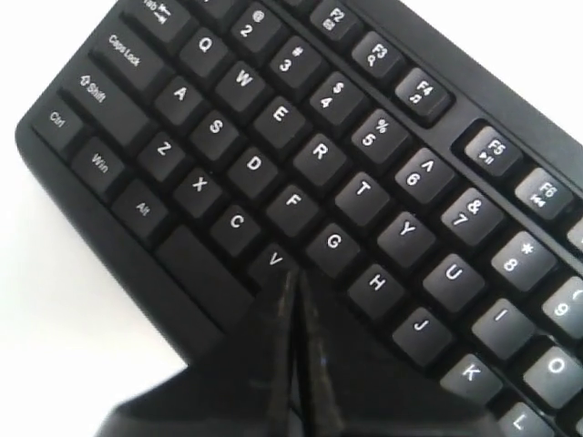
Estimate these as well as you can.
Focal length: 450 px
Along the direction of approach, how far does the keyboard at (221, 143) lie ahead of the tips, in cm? About 5.5 centimeters along the axis.
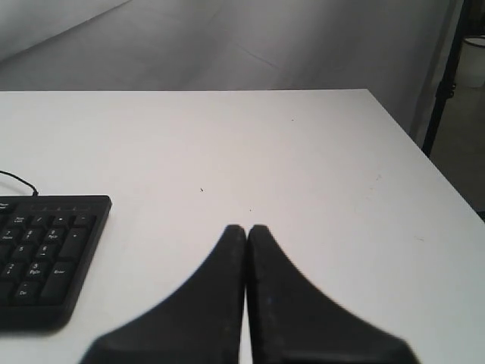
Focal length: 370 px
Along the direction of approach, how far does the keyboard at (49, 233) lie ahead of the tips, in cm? About 19.6 centimeters along the axis.
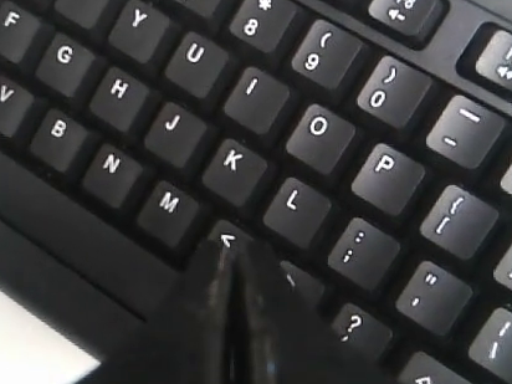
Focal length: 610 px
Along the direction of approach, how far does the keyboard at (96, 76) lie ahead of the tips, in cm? About 6.7 centimeters along the axis.
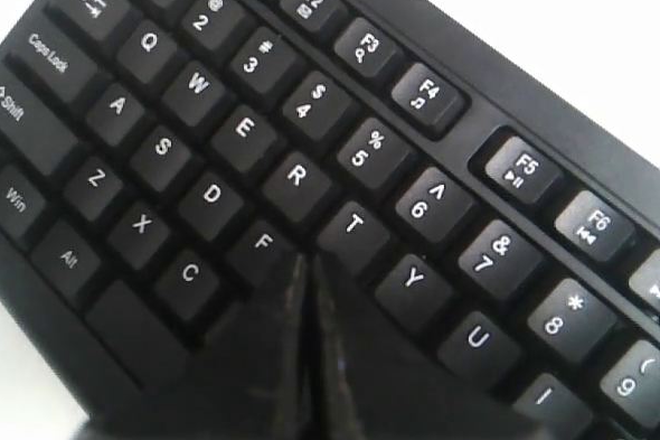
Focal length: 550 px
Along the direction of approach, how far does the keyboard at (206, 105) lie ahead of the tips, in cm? About 4.4 centimeters along the axis.
